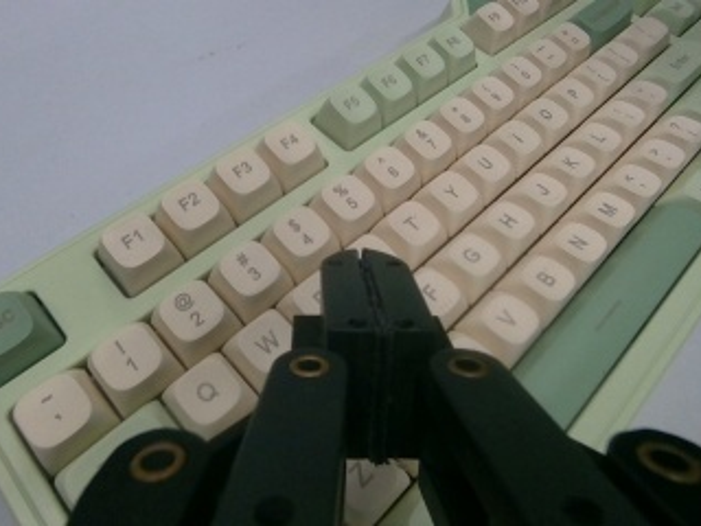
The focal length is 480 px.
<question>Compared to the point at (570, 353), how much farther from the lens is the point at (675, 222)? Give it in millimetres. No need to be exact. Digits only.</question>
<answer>30</answer>
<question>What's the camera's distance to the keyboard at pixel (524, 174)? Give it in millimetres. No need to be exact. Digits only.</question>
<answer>172</answer>
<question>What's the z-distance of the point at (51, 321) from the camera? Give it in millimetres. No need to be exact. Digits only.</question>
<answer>120</answer>
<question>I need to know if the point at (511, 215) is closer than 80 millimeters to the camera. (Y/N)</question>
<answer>N</answer>
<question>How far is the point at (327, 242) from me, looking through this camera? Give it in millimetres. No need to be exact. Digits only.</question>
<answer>137</answer>
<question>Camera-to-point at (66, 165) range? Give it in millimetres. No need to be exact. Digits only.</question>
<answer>188</answer>
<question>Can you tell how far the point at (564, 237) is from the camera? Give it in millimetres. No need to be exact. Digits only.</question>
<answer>151</answer>
